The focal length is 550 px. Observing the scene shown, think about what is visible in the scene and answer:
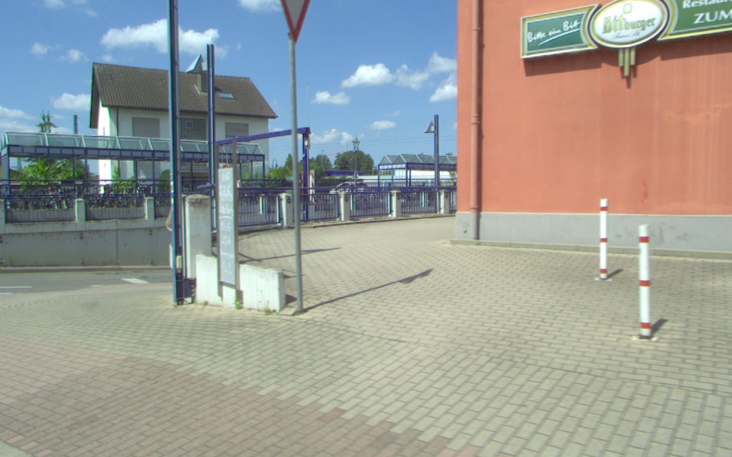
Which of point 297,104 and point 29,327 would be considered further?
point 29,327

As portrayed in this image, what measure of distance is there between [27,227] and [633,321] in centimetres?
2093

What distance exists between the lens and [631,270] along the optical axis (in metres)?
6.79

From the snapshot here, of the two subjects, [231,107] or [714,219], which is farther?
[231,107]

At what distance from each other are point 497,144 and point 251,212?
733 cm

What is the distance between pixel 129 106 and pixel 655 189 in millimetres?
37665

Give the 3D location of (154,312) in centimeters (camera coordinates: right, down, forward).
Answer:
(-287, 110, 756)

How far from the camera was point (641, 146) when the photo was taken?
773cm

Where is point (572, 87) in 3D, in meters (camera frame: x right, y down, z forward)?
(3.06, -2.01, 8.17)

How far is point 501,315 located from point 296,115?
288 centimetres

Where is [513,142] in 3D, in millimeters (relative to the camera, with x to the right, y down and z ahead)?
(2319, -1313, 8699)

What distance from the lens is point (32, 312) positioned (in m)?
8.65

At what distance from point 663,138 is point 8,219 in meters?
20.8

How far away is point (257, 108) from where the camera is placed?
145 feet

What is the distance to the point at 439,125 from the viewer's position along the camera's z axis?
20.8m

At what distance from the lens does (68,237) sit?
68.5 ft

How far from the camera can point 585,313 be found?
540 centimetres

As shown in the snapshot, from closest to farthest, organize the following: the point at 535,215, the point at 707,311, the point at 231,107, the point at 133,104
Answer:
the point at 707,311, the point at 535,215, the point at 133,104, the point at 231,107

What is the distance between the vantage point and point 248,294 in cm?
669

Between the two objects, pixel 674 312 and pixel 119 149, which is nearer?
pixel 674 312

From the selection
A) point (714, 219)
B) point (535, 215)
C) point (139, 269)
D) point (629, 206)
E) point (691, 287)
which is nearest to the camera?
point (691, 287)

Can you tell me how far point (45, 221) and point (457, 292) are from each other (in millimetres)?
18957

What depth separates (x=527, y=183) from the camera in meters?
8.62
